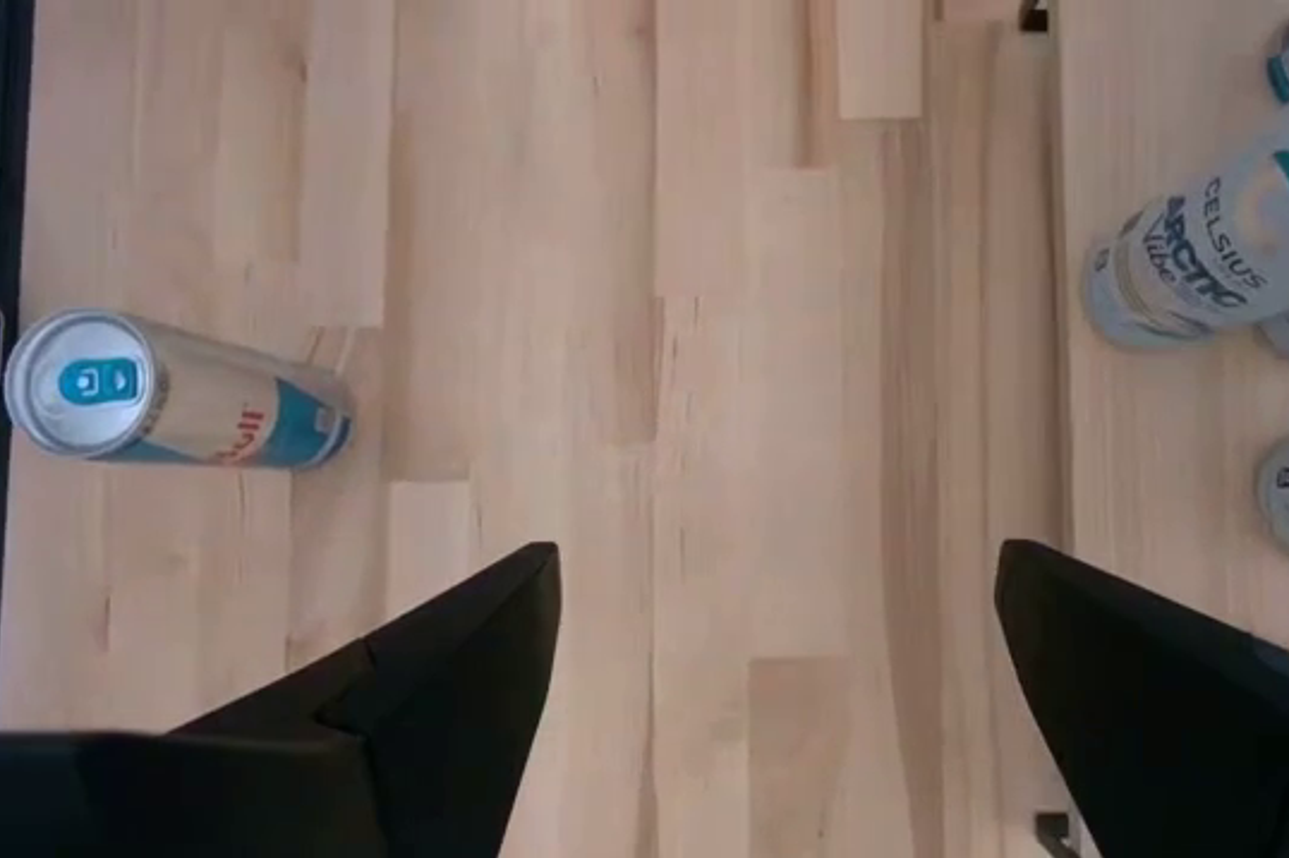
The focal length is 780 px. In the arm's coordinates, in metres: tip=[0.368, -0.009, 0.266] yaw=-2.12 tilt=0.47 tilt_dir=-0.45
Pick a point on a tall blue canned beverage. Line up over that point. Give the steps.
Tall blue canned beverage: pixel (132, 391)
Spot straight below the gripper: (767, 538)
Gap right in the image ≈ -0.211 m
Gap up in the image ≈ 0.050 m
Image right, in the arm's axes = (cos(yaw), sin(yaw)) = (cos(-2.12), sin(-2.12)) = (-0.522, -0.853)
Image up, in the arm's axes = (-sin(yaw), cos(yaw)) = (0.853, -0.522)
Move = gap right × image right + gap up × image up = -0.211 × (-0.522, -0.853) + 0.050 × (0.853, -0.522) = (0.153, 0.154) m
Goal = tip + move = (0.368, -0.009) + (0.153, 0.154) = (0.521, 0.145) m
Length of the move = √(0.153² + 0.154²) = 0.217 m
Lined up to begin with (within 0.02 m)? 0.217 ≥ 0.02, so no
